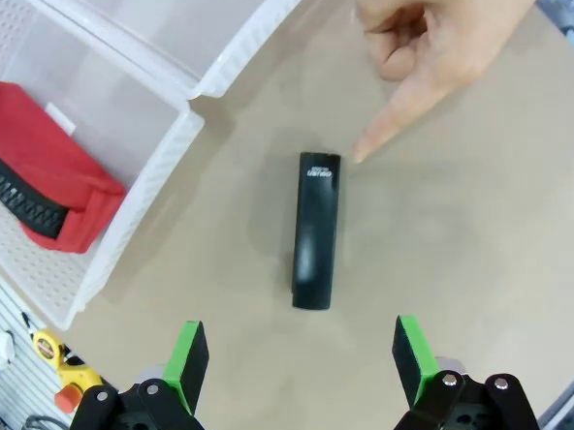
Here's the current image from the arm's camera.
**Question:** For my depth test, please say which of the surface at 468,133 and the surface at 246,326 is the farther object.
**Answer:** surface at 246,326

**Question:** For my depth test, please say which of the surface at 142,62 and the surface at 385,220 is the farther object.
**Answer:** surface at 385,220

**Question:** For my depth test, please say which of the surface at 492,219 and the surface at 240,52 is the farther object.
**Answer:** surface at 492,219

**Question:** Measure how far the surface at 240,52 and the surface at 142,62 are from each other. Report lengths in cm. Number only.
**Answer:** 7.0

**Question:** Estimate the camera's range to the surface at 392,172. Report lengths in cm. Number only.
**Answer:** 27.7

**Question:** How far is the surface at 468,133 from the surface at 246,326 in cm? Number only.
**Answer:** 26.0

